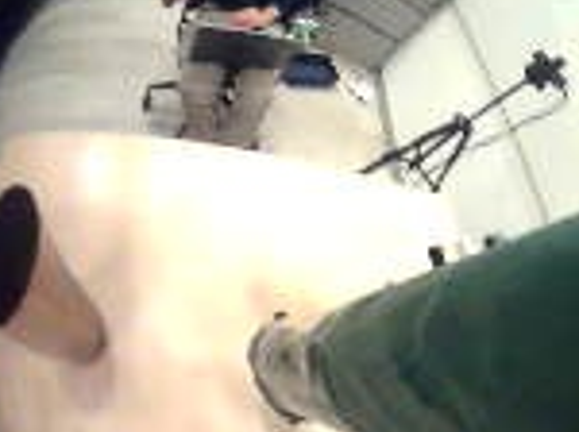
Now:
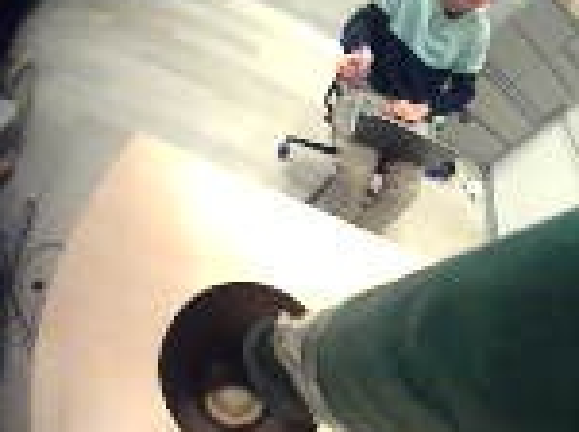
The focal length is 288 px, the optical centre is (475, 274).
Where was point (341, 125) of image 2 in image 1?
[183, 50]
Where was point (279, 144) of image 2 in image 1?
[142, 96]
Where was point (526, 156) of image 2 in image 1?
[416, 49]
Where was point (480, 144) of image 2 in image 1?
[363, 44]
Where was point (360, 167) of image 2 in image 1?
[203, 86]
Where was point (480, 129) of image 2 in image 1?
[360, 27]
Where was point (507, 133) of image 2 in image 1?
[392, 28]
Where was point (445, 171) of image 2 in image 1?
[324, 78]
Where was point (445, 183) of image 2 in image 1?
[326, 90]
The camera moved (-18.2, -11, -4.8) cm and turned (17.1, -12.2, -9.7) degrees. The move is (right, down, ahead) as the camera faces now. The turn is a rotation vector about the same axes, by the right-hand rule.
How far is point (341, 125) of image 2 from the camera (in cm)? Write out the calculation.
Match in image 1: (183, 50)
Lens distortion: too large to triangulate
Depth ≈ 85.6 cm
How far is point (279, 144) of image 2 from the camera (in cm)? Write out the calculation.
Match in image 1: (142, 96)
Lens distortion: too large to triangulate
Depth ≈ 116.4 cm
